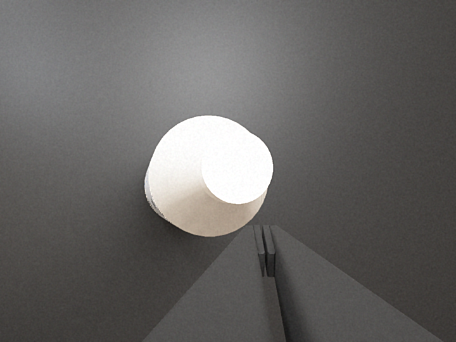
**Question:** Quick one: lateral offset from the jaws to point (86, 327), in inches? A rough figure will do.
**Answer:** 5 inches left to line up with point (86, 327).

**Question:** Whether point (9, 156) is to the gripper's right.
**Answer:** No.

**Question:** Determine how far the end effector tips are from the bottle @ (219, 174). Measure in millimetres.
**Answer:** It's 37 millimetres.

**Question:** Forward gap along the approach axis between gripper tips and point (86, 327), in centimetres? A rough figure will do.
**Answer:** Approximately 15 centimetres.

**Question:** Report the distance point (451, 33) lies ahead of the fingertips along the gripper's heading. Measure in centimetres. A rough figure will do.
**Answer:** 33 centimetres in the pointing direction.

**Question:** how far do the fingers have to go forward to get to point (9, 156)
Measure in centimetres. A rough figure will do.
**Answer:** About 18 centimetres.

